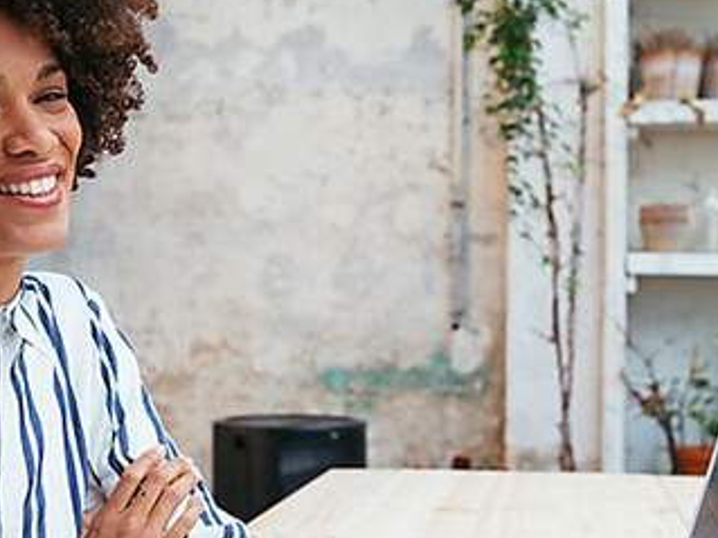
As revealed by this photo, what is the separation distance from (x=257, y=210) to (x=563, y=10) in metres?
1.12

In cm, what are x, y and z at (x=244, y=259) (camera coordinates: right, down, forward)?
(-36, -3, 448)

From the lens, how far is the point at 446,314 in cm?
437

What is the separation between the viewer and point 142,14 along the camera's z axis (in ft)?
5.32

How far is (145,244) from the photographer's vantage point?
4524mm

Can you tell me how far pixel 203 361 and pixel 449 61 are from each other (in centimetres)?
121

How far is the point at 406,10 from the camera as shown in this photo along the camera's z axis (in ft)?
14.4

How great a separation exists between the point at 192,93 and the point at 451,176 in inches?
33.9

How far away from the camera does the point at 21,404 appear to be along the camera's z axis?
54.3 inches

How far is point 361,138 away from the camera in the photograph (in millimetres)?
4411

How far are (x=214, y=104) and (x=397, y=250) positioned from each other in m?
0.74

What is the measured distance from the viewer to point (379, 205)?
4.40 metres

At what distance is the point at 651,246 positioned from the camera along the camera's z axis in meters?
4.18

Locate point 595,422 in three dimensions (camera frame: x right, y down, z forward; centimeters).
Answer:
(70, 45, 420)

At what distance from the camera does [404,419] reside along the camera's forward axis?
4.38 meters

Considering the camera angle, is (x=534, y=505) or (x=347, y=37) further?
(x=347, y=37)

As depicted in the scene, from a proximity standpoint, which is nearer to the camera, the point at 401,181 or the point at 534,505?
the point at 534,505

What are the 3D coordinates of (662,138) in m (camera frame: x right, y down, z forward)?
(0.95, -0.41, 4.43)

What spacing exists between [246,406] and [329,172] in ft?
2.56

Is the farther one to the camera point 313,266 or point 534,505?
point 313,266

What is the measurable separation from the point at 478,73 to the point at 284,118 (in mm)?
619
